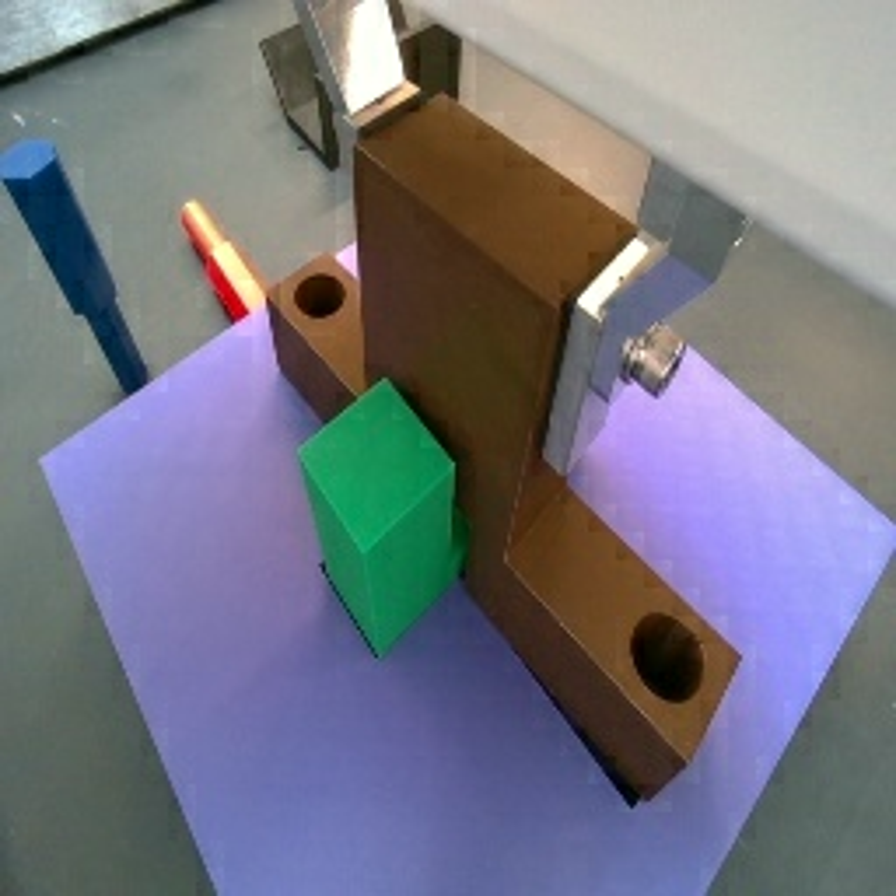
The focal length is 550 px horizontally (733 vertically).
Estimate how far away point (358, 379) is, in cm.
20.0
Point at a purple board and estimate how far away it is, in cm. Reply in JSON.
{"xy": [295, 761], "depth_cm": 16.2}
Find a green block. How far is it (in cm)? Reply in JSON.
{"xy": [379, 491], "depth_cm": 14.2}
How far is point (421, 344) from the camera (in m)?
0.152
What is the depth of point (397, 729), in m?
0.167
